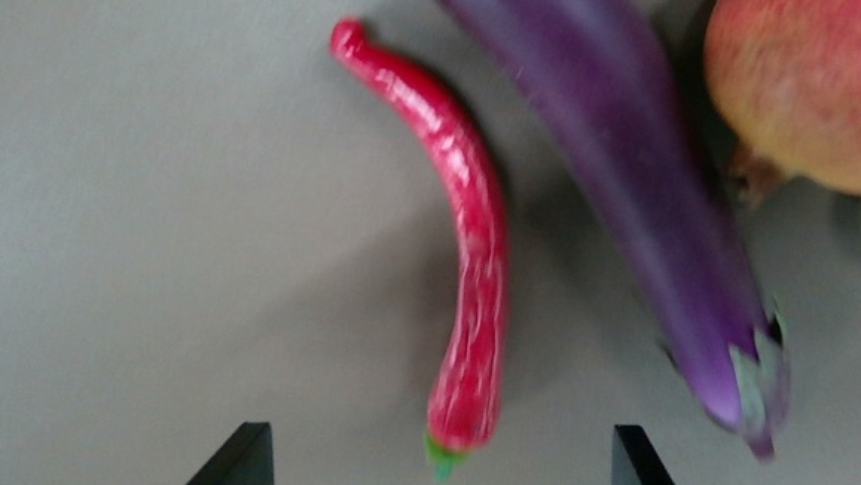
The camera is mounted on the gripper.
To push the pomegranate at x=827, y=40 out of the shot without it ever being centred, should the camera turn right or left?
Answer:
Left
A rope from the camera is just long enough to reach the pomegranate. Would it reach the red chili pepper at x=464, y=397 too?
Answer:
No
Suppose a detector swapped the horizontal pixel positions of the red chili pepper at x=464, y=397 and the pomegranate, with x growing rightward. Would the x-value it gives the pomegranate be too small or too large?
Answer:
Too small
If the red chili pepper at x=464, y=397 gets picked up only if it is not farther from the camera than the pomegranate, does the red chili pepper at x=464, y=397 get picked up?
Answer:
No
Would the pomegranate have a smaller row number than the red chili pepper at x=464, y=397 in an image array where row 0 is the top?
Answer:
Yes
